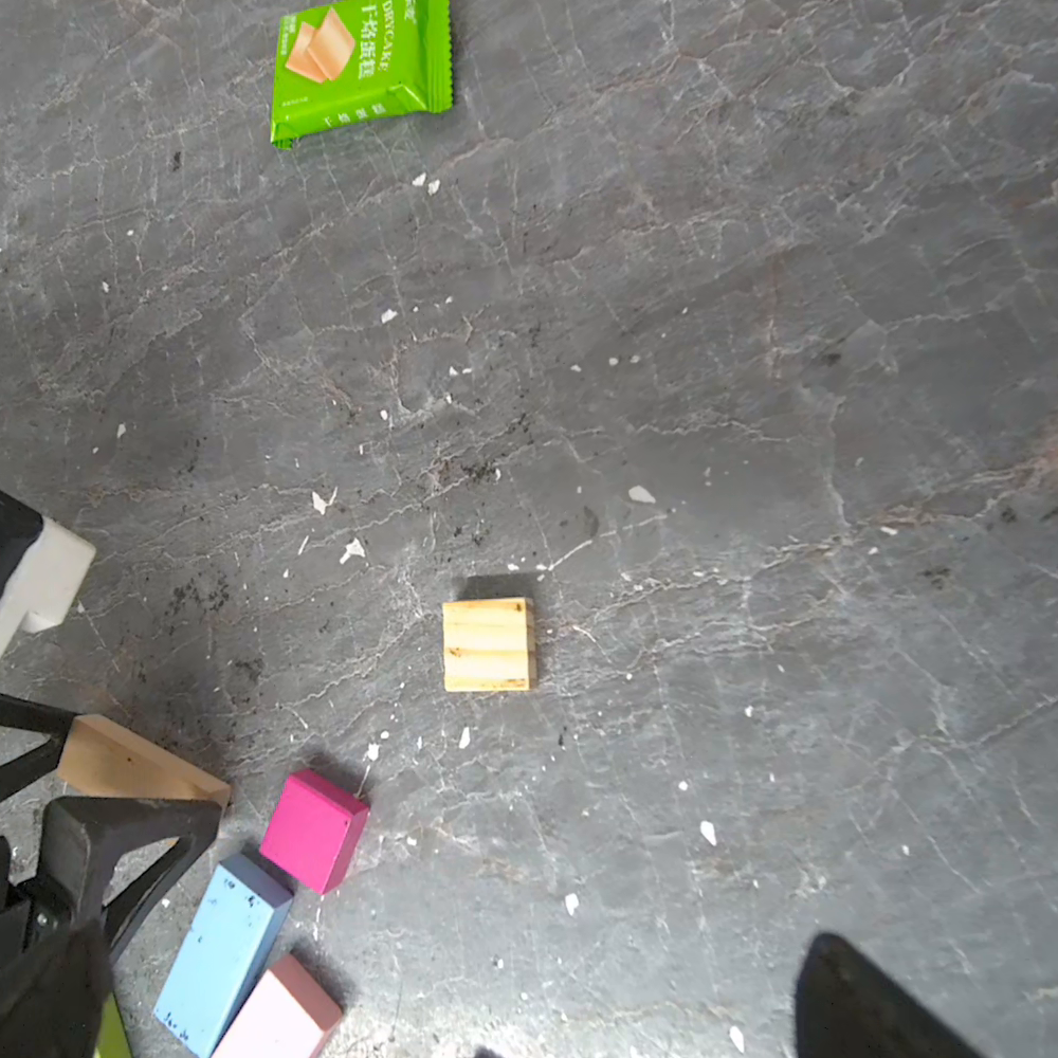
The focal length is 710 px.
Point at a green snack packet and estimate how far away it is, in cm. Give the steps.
Position in the image: (361, 65)
Edges: (274, 75), (450, 34)
Apparent size = √((450 - 274)² + (75 - 34)²) = 181 px
True size ≈ 7.7 cm
Distance from the camera = focal length × true size / apparent size = 710 × 7.7 / 181 = 30.2 cm
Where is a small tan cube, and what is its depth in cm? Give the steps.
Position in the image: (488, 628)
Edges: (444, 646), (532, 643)
Apparent size = √((532 - 444)² + (646 - 643)²) = 88 px
True size ≈ 3.0 cm
Distance from the camera = focal length × true size / apparent size = 710 × 3.0 / 88 = 24.2 cm
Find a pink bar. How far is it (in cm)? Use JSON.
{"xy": [284, 1025], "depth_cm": 24.9}
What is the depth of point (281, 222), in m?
0.31
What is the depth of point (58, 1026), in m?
0.08
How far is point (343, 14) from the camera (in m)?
0.29
